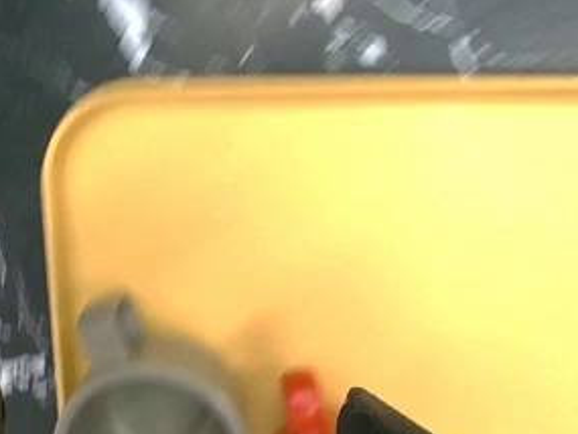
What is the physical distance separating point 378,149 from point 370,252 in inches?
1.48

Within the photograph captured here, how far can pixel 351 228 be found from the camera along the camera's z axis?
0.296m

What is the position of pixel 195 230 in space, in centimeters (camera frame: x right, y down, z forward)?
(-3.5, 0.5, 29.3)

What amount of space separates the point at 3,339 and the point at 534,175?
0.208 metres

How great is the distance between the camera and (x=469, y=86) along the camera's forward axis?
0.281m

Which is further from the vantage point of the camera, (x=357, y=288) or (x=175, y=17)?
(x=357, y=288)

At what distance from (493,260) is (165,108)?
0.131 metres

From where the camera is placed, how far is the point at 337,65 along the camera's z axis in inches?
11.29

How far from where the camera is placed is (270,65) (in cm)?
28.5

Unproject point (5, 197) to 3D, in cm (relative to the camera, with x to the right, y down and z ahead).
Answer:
(-10.7, -0.8, 29.1)

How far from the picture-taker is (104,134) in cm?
28.4

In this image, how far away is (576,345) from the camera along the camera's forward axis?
31.0 centimetres

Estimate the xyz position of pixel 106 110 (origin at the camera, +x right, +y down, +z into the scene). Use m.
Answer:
(-0.065, -0.038, 0.280)

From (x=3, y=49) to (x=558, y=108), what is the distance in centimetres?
19.5

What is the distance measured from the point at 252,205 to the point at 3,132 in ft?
0.314

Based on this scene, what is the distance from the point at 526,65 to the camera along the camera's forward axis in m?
0.290

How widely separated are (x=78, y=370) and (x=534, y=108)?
19.1 cm

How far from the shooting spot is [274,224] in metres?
0.294

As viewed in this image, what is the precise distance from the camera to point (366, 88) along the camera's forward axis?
28.0cm
